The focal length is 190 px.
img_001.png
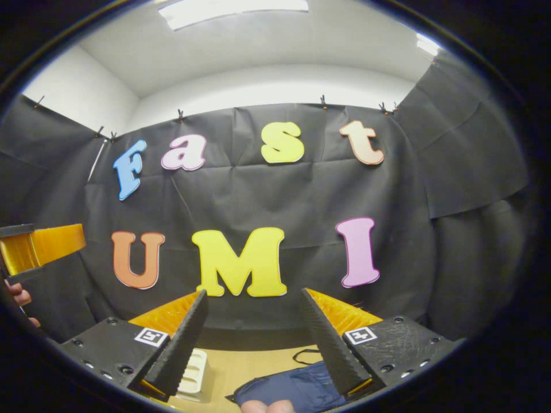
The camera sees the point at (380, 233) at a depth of 661 mm.
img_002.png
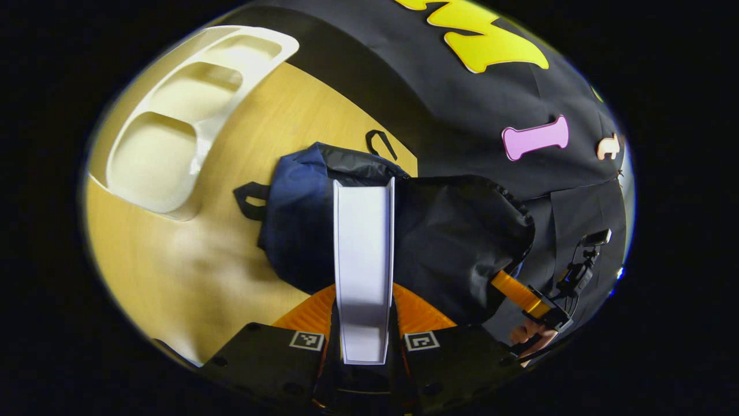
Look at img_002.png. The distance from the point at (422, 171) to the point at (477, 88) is 382 mm.
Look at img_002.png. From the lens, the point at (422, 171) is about 626 mm away.
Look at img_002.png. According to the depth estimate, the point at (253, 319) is 201 mm from the camera.
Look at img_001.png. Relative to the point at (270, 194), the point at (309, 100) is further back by 275 mm.
